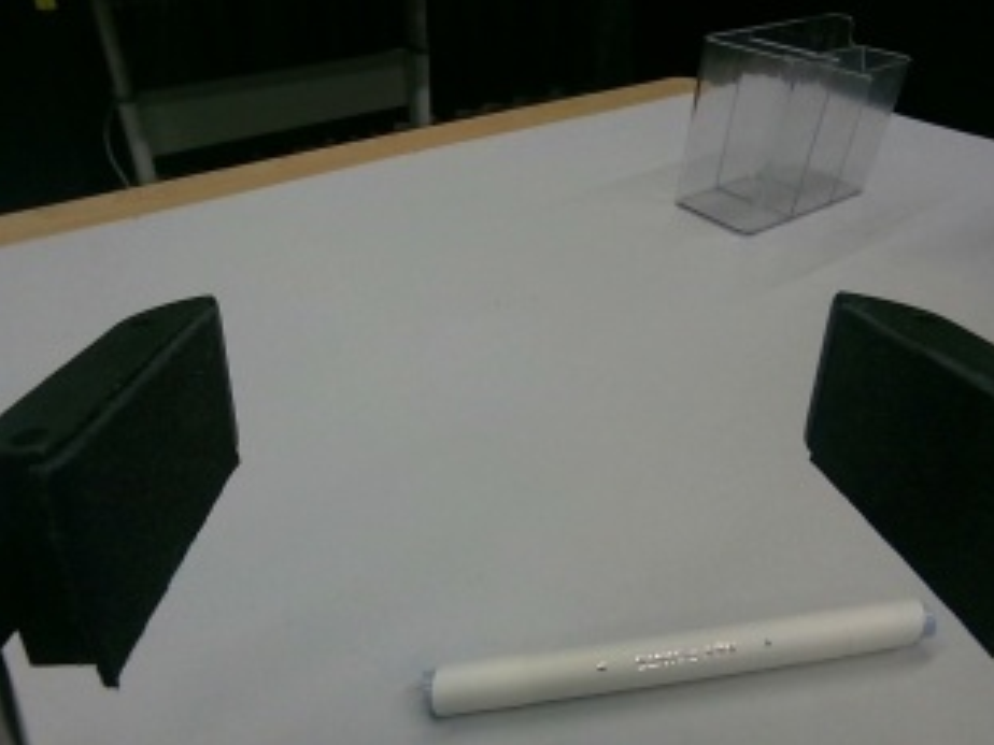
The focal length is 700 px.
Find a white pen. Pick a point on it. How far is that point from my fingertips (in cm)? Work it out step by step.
Where the fingertips would meet: pixel (505, 331), depth ≈ 10.8 cm
White pen: pixel (527, 678), depth ≈ 18.9 cm
Ahead = object depth - fingertip depth = 18.9 - 10.8 = 8.1 cm
Right of the fingertips ≈ 1.0 cm
Down from the fingertips ≈ 9.1 cm
Straight-line distance = sqrt(ahead^2 + right^2 + down^2) = sqrt(8.1^2 + 1.0^2 + 9.1^2) = 12.2 cm
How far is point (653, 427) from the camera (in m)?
0.285
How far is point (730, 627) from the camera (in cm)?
20.3
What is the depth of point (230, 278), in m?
0.380
